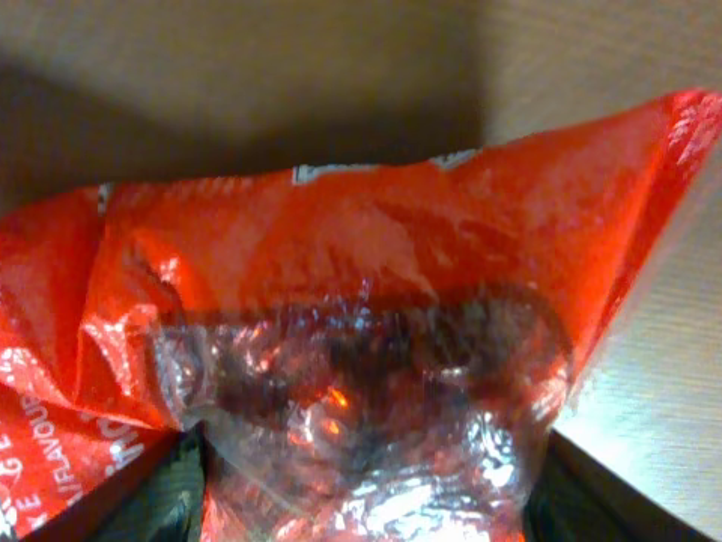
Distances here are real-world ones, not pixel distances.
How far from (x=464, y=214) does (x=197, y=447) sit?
0.06 m

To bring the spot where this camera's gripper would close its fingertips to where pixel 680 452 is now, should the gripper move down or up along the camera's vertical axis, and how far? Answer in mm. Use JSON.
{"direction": "down", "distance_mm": 20}

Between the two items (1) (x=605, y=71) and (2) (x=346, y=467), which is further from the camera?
(1) (x=605, y=71)

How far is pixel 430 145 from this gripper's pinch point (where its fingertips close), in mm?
61

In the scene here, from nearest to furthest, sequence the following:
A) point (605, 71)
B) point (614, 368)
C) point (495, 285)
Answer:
point (495, 285)
point (605, 71)
point (614, 368)

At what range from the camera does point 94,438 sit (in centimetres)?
8.2

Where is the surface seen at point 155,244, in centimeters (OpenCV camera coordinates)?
(-3.1, -0.4, 7.4)

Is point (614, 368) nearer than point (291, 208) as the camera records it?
No

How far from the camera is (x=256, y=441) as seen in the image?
75mm

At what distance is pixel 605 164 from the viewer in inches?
2.92

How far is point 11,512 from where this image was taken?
85 mm

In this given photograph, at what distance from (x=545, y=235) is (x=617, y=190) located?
0.01 metres

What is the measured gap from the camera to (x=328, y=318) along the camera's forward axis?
0.232 feet

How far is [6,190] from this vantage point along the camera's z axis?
3.64 inches

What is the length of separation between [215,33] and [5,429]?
76 mm

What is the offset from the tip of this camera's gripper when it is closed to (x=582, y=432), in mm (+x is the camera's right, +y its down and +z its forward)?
(62, 11, 40)

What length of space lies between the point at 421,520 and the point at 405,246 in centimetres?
4.4

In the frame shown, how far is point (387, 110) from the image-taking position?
0.10 metres

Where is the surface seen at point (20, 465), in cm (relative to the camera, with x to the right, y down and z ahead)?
(-5.8, 3.3, 8.3)

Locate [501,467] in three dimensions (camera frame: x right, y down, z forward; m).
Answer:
(0.021, 0.030, 0.074)

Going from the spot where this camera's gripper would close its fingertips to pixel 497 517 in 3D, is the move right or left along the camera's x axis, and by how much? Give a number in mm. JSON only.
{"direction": "right", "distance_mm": 22}

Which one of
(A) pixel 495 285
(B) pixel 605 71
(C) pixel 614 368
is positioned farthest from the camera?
(C) pixel 614 368

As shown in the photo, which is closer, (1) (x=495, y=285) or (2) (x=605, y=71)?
(1) (x=495, y=285)

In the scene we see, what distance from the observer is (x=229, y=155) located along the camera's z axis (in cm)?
9.5

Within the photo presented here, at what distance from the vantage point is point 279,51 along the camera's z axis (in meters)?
0.09

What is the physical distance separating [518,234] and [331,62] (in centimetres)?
4.8
